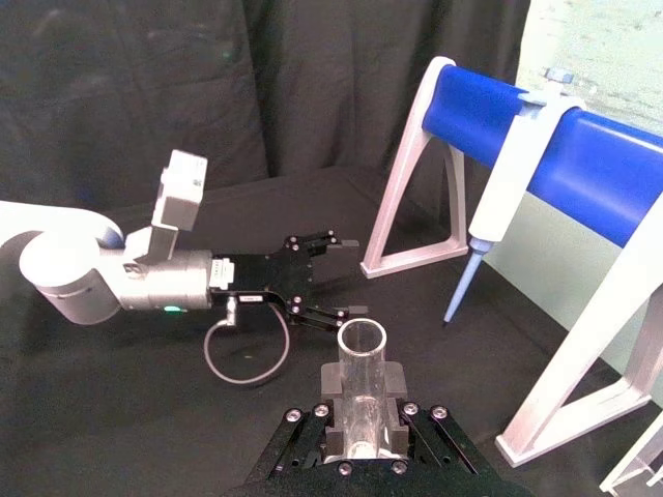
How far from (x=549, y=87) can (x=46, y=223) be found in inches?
17.05

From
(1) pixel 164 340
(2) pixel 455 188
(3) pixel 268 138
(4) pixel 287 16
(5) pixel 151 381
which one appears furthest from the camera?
(3) pixel 268 138

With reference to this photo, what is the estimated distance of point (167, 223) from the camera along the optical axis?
0.288 metres

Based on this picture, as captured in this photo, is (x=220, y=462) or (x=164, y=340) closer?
(x=220, y=462)

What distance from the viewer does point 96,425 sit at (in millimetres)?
389

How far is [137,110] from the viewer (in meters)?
0.652

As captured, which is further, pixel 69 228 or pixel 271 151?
pixel 271 151

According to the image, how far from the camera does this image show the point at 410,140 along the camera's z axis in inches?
18.46

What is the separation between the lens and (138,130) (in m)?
0.670

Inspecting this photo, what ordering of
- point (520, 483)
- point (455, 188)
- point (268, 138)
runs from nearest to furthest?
point (520, 483) < point (455, 188) < point (268, 138)

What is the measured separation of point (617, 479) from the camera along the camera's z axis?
33.3 cm

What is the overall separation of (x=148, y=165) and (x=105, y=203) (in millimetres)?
109

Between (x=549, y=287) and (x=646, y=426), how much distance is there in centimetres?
50.4

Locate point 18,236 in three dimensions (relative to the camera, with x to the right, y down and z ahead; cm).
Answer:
(-27.9, -1.1, 36.0)

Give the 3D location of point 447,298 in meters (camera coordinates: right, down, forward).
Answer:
(0.151, 0.064, 0.529)

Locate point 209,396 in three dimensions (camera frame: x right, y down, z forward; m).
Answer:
(-0.123, 0.150, 0.414)

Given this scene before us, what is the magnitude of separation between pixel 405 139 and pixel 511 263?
1.941ft

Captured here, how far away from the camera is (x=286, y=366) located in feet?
1.453

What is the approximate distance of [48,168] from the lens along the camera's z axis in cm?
66.2

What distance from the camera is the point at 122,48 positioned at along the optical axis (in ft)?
1.961

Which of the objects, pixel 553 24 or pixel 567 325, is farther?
pixel 567 325

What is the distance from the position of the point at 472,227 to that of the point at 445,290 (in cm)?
20.8

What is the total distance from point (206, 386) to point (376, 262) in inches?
10.47
